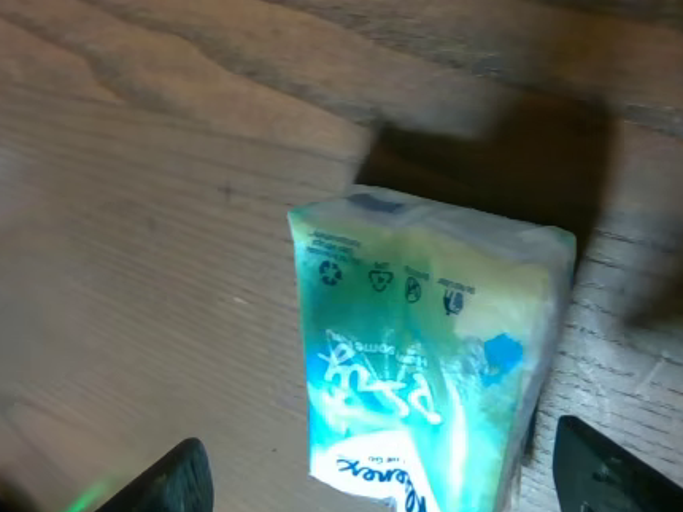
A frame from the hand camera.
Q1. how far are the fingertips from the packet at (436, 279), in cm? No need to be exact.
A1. About 4 centimetres from the packet at (436, 279).

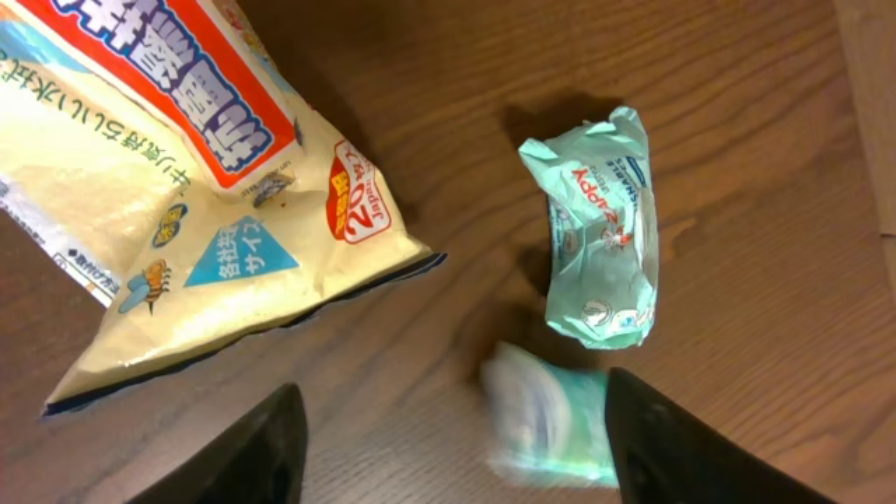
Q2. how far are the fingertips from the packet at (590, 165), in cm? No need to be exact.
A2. About 15 centimetres from the packet at (590, 165).

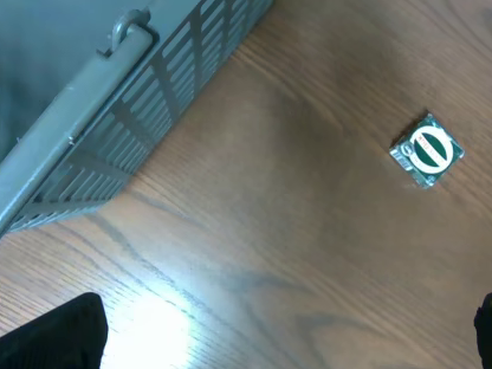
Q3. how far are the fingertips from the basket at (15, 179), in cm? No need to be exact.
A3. About 13 centimetres from the basket.

